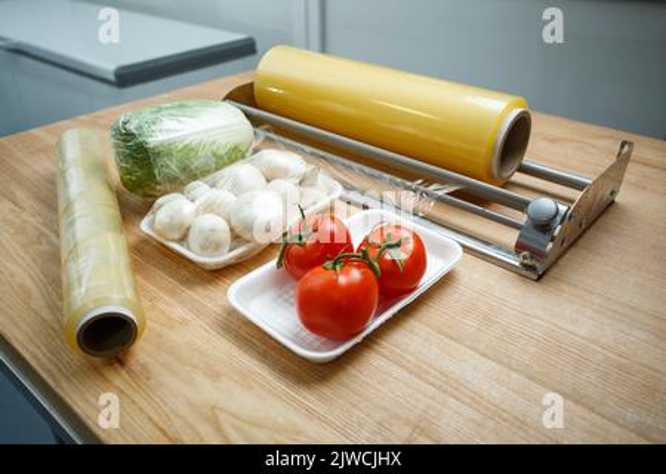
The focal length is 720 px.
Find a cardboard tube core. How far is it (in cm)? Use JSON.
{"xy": [512, 142], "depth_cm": 87.8}
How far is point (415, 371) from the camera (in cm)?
64.1
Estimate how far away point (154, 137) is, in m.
0.834
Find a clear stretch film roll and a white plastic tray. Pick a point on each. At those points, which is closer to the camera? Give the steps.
Clear stretch film roll: pixel (397, 111), depth ≈ 90.5 cm
White plastic tray: pixel (280, 292), depth ≈ 71.0 cm
Comparison: 71.0 < 90.5
Closer to the camera: white plastic tray
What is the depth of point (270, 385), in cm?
63.1
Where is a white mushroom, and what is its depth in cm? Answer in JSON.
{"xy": [280, 165], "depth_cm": 81.6}
